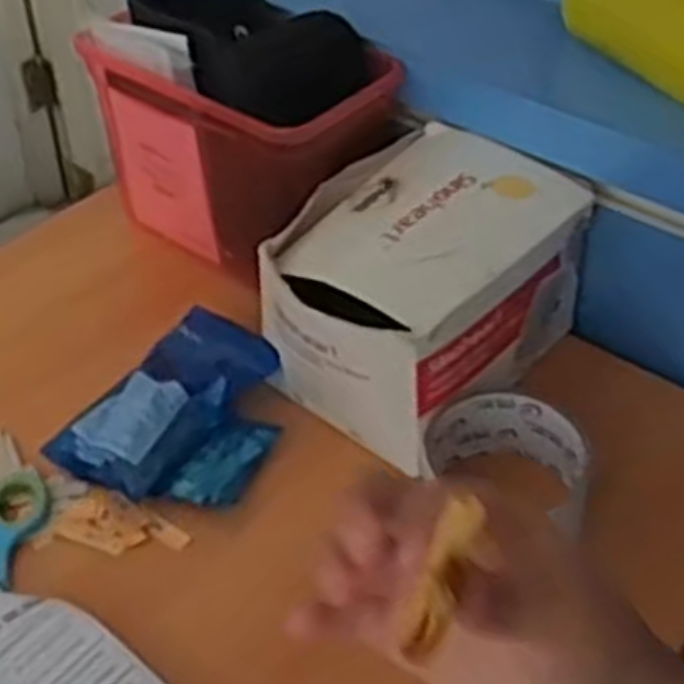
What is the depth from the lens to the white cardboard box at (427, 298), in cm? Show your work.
Edges: (543, 162), (304, 408)
Physical span across the line of sight ≈ 19.2 cm
Span in pixels = √((543 - 304)² + (408 - 162)²) = 343 px
Focal length ≈ 1110 px
Distance = focal length × physical span / span in pixels = 1110 × 19.2 / 343 = 62.1 cm
